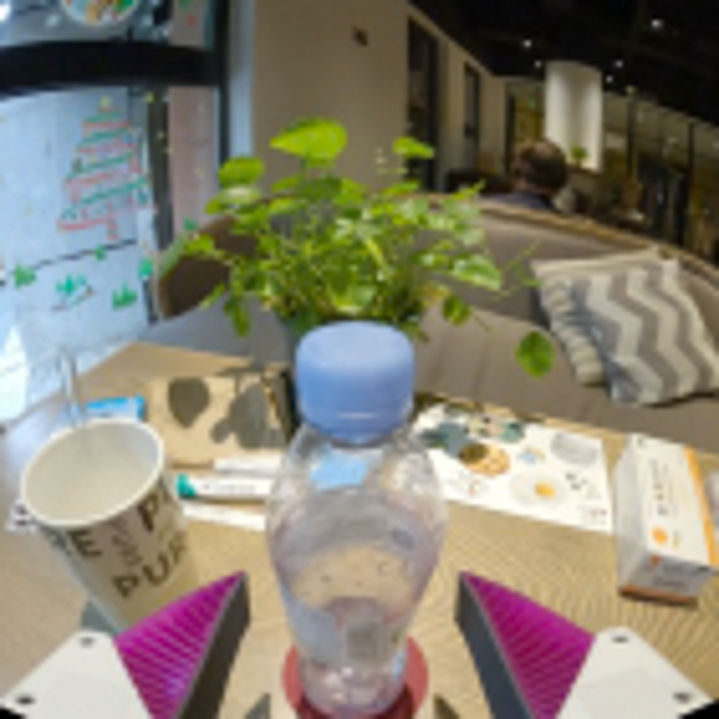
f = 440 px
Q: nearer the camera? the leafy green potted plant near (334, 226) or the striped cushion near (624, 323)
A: The leafy green potted plant.
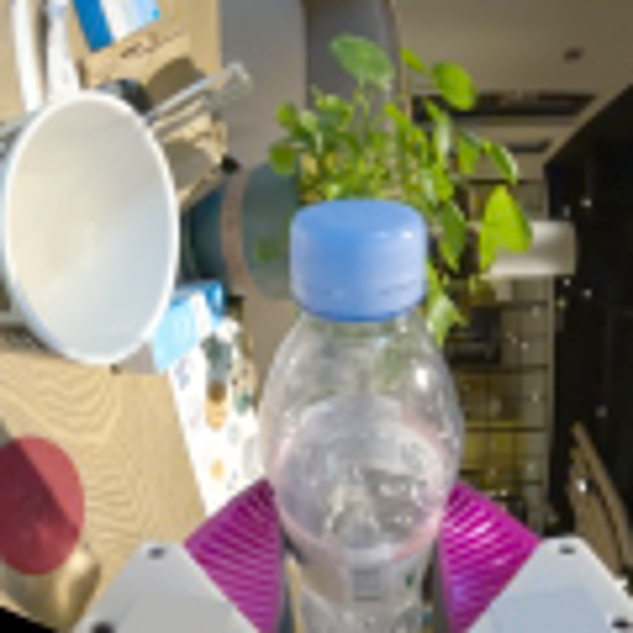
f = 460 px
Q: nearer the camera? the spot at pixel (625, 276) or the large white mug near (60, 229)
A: The large white mug near (60, 229).
